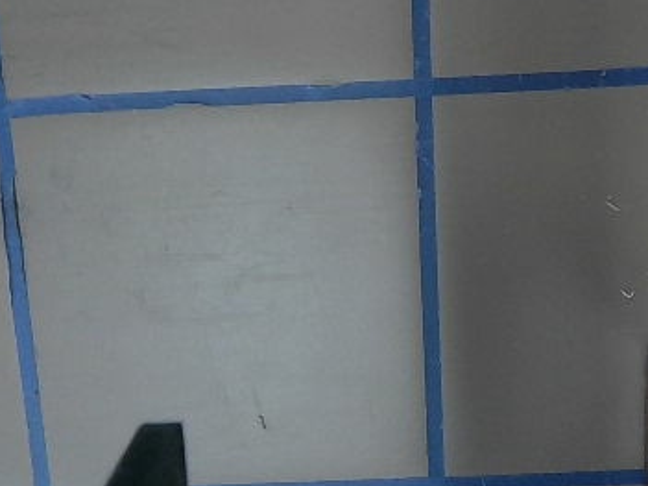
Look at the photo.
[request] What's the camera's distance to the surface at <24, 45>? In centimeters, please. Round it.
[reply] Somewhere near 49 cm.
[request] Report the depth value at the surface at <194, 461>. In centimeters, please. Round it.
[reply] Around 52 cm.
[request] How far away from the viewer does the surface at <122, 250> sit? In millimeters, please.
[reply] It's 505 mm away.
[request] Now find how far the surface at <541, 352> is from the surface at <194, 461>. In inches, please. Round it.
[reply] That's roughly 8 in.
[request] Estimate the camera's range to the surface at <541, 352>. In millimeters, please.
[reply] The surface at <541, 352> sits about 493 mm away.
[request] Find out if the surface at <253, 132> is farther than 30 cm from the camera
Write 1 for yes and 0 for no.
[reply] 1
